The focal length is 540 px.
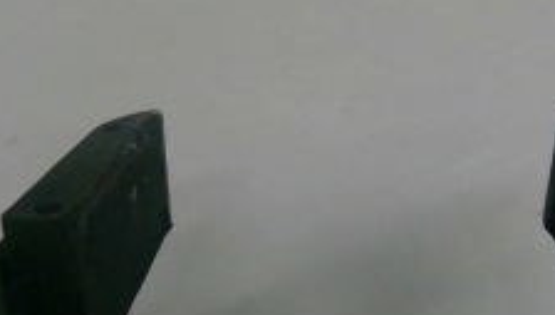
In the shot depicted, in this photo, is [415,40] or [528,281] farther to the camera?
[415,40]

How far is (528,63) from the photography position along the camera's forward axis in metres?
0.232

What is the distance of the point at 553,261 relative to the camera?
0.173 meters

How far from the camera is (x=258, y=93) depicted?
0.217 metres

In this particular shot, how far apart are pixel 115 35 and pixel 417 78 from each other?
0.131 m

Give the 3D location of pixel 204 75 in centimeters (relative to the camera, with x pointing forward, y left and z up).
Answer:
(22.1, 3.0, 3.4)

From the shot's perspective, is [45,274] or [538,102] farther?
[538,102]

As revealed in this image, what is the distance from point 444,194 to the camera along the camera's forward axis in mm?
189

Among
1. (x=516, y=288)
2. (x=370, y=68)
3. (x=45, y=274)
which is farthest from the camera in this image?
(x=370, y=68)

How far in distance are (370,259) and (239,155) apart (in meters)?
0.060

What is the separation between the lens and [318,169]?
0.636 feet

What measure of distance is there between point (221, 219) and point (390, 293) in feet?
0.191

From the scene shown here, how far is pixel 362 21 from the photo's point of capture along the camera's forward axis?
0.814ft

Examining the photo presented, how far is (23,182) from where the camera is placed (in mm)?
175

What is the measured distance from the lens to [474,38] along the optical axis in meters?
0.242

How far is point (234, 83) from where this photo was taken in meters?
0.219

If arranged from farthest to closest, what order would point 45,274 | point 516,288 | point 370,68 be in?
point 370,68
point 516,288
point 45,274

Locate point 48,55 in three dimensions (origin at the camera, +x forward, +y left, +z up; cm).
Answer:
(22.3, 9.4, 4.2)

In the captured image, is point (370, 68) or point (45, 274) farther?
point (370, 68)

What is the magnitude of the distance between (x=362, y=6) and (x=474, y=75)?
0.065 metres

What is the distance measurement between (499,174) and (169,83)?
13.2 centimetres

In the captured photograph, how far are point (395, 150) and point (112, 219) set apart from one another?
0.142m

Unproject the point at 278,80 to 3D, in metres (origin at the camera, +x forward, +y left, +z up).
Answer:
(0.221, -0.001, 0.032)
